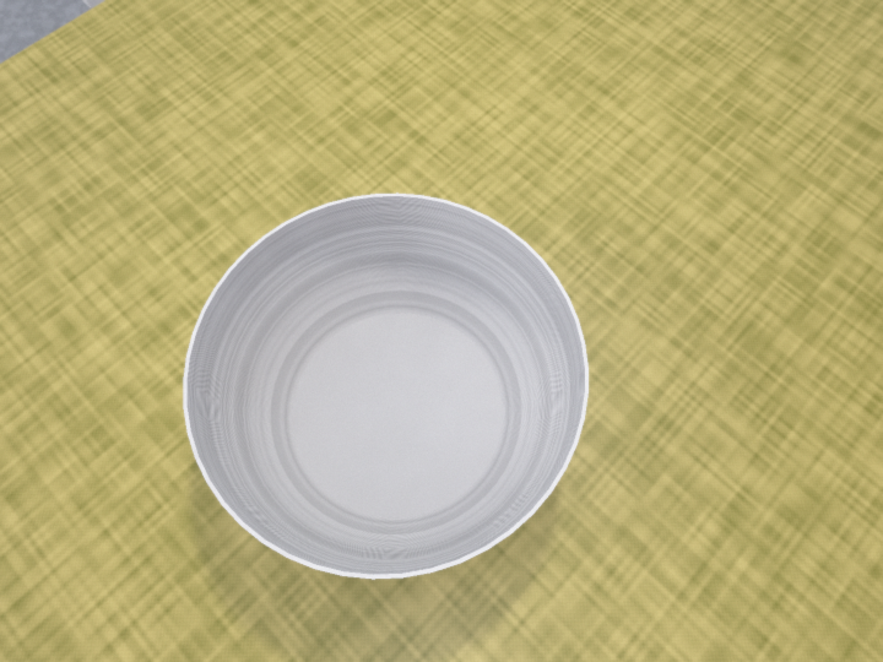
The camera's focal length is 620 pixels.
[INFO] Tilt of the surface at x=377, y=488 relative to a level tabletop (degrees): 0
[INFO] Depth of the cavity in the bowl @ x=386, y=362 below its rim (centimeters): 7.2
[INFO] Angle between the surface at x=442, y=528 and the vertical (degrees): 34
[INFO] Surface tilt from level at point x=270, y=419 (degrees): 54
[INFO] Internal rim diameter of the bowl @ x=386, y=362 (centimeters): 16.2
